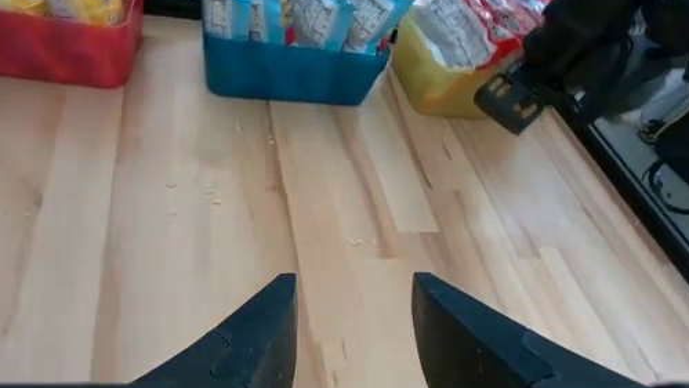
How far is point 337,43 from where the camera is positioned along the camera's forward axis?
0.424 m

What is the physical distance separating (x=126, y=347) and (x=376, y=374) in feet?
0.532

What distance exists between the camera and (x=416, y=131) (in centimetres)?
49.6

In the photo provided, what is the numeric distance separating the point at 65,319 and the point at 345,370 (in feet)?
0.596

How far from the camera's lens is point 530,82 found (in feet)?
1.407

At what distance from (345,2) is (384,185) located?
16.6 cm

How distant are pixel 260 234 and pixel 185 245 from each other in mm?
57

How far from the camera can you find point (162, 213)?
33.5cm

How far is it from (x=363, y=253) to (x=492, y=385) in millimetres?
296

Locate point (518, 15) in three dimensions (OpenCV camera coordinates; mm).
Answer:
(182, -187, 491)

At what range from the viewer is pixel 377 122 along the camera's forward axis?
0.489 meters

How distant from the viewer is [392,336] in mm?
323

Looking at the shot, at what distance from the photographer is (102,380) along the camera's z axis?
0.248 meters

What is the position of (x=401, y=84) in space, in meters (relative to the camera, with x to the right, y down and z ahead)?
(0.066, -0.130, 0.547)

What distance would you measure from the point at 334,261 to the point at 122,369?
16.6 centimetres

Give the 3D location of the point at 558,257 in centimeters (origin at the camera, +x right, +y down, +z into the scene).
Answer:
(19.9, 6.0, 42.8)

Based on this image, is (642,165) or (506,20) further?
(642,165)

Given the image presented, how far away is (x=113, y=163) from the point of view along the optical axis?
0.353 metres

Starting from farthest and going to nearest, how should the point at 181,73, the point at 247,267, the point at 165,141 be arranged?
1. the point at 181,73
2. the point at 165,141
3. the point at 247,267

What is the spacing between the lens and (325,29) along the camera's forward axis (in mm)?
411

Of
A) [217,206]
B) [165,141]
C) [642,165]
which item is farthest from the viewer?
[642,165]

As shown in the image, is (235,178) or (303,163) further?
(303,163)

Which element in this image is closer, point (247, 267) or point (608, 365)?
point (247, 267)
